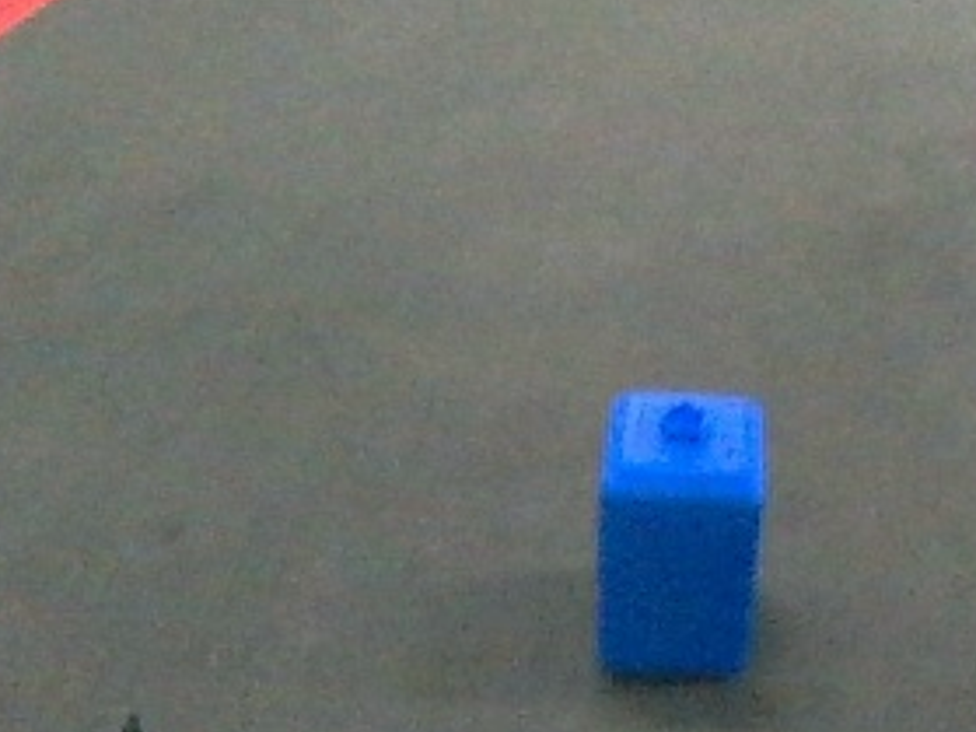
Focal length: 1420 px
**Question:** Compute the real length of the blue container. Report lengths in cm. Number only.
**Answer:** 8.4

**Question:** I need the width of the blue container. Report lengths in cm. Number only.
**Answer:** 4.3

**Question:** How far from the camera would you say the blue container is (cm)? Number only.
**Answer:** 38.2

